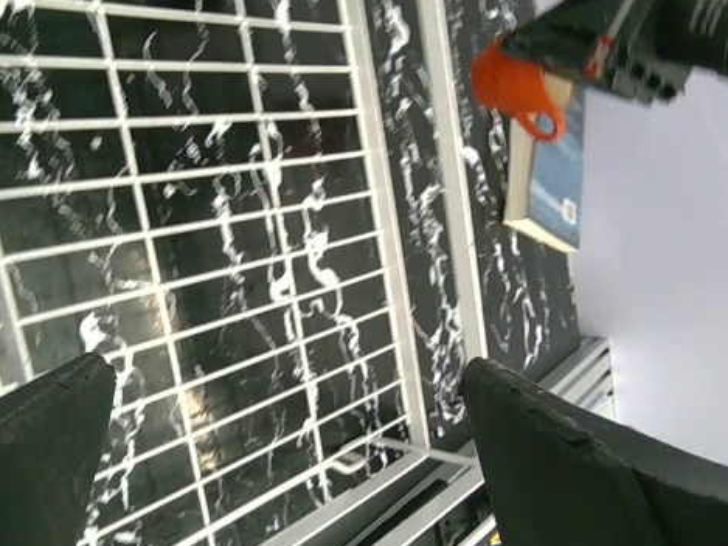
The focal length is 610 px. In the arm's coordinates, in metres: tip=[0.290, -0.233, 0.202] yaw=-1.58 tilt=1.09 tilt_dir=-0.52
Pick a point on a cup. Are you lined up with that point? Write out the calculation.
Cup: pixel (516, 87)
Spot straight below the gripper: (19, 329)
Gap right in the picture: about 0.285 m
Gap up in the picture: about 0.163 m
Picture right, in the arm's axes = (cos(yaw), sin(yaw)) = (cos(-1.58), sin(-1.58)) = (-0.009, -1.000)
Picture up, in the arm's axes = (-sin(yaw), cos(yaw)) = (1.000, -0.009)
Move = gap right * picture right + gap up * picture up = 0.285 * (-0.009, -1.000) + 0.163 * (1.000, -0.009) = (0.160, -0.286) m
New position = tip + move = (0.290, -0.233) + (0.160, -0.286) = (0.450, -0.519) m
Distance to move = sqrt(0.160^2 + (-0.286)^2) = 0.328 m
Lined up (within 0.02 m)? 0.328 >= 0.02, so no
